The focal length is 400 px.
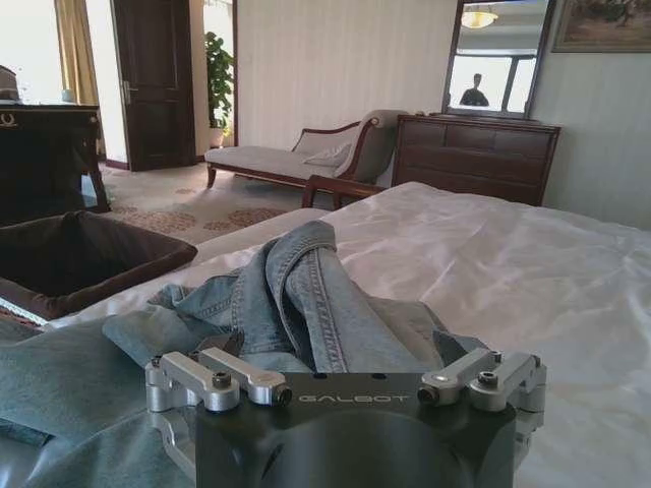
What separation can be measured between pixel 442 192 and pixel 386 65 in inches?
96.31

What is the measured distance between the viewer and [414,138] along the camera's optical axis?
3.197 m

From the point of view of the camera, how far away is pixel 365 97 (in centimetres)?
382.3

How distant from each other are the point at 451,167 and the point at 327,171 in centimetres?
101.1

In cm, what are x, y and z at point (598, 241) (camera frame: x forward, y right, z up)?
(121.9, 85.9, 1.5)

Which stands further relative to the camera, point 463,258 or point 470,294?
point 463,258

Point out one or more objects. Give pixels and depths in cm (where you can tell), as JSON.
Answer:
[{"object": "bed sheet", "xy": [508, 253], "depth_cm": 102.9}, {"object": "jacket", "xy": [296, 305]}]

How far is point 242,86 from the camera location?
4511 millimetres

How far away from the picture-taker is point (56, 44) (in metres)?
3.850

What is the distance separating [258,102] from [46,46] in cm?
207.6

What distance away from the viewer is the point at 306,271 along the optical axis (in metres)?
0.365

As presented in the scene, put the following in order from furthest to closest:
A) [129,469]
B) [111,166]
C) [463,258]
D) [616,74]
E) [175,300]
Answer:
[111,166] → [616,74] → [463,258] → [175,300] → [129,469]

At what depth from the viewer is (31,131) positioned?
2.656 m

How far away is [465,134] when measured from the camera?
2996 mm

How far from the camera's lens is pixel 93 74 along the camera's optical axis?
424.0cm

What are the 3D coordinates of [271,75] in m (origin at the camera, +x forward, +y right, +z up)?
(4.280, -0.535, 1.844)

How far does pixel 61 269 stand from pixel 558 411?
107.6cm

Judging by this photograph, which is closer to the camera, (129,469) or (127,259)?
(129,469)
